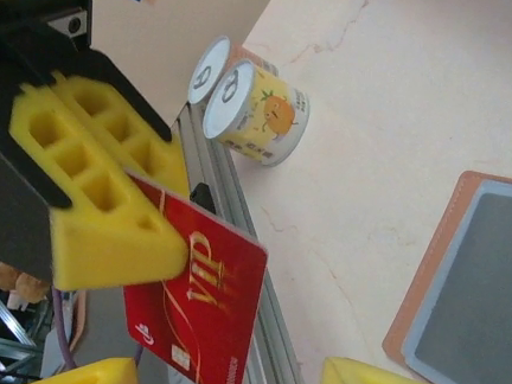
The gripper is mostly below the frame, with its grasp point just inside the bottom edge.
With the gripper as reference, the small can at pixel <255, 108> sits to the right.
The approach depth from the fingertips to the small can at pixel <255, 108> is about 31 centimeters.
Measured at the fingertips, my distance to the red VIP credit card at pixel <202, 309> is 5 centimeters.
